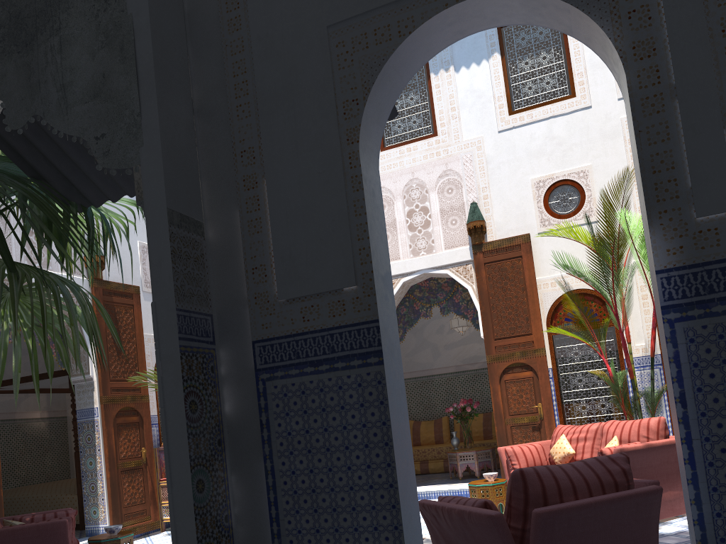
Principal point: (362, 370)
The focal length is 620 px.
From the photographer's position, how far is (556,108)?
607 cm

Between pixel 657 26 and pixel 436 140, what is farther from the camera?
pixel 436 140

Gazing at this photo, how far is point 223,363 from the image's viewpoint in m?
1.96

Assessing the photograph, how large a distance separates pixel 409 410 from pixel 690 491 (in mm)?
7516

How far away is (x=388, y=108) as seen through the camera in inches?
68.4

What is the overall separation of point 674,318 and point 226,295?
127cm

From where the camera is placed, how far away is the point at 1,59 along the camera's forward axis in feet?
6.40

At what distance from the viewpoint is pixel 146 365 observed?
6.54 meters

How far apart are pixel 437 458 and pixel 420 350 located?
167cm

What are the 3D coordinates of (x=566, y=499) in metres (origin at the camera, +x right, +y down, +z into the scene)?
(0.73, 0.47, 2.23)

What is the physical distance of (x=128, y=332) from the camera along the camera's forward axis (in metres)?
6.22

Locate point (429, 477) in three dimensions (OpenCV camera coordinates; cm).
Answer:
(82, 134, 772)

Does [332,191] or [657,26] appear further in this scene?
[332,191]

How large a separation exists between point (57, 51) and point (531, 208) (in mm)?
5049

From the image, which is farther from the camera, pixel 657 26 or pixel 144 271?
pixel 144 271

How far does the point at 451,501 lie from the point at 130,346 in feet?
14.9

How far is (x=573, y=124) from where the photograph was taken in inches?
236

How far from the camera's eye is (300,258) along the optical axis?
1844 millimetres

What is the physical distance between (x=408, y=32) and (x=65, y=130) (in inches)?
40.9

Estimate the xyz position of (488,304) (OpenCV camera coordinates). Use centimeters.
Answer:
(126, -66, 620)

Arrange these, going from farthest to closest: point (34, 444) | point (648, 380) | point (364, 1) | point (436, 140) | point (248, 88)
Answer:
point (34, 444) → point (436, 140) → point (648, 380) → point (248, 88) → point (364, 1)

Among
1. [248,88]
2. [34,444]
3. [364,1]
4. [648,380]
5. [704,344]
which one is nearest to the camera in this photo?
[704,344]

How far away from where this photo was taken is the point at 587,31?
1489 millimetres
